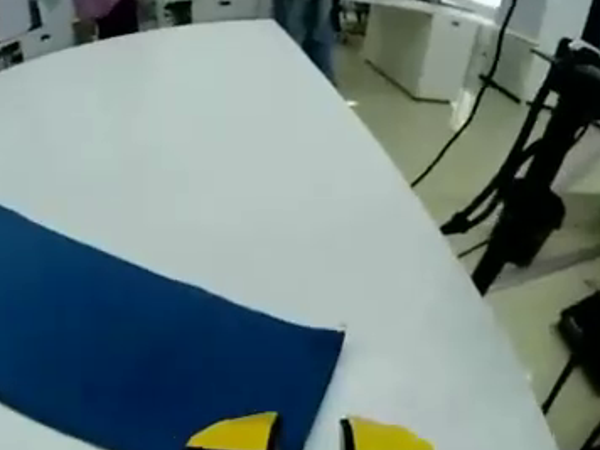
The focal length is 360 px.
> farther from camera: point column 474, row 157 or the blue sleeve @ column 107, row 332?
point column 474, row 157
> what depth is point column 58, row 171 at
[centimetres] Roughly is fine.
28
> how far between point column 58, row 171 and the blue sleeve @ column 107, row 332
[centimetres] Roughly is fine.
20
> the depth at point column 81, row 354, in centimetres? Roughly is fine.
15
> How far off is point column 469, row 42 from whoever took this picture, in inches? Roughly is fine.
92
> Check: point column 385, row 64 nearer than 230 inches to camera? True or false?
true
